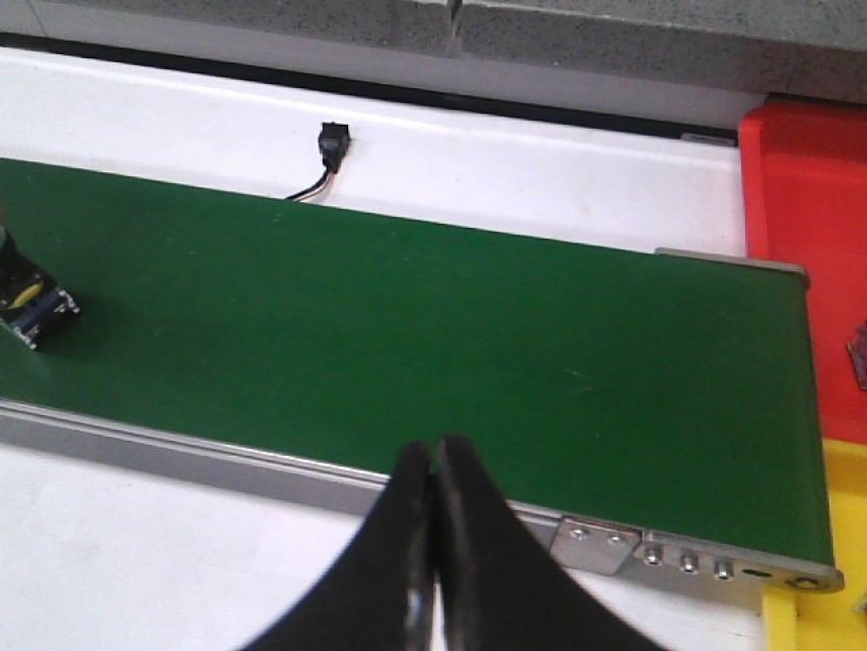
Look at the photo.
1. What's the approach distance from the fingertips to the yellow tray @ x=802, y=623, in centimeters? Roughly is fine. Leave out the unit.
15
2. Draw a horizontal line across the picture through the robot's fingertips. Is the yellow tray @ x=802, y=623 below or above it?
below
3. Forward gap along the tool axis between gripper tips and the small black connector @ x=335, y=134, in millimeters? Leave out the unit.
412
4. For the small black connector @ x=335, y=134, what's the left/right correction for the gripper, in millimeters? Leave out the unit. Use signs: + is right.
-76
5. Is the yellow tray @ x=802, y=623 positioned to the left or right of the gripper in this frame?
right
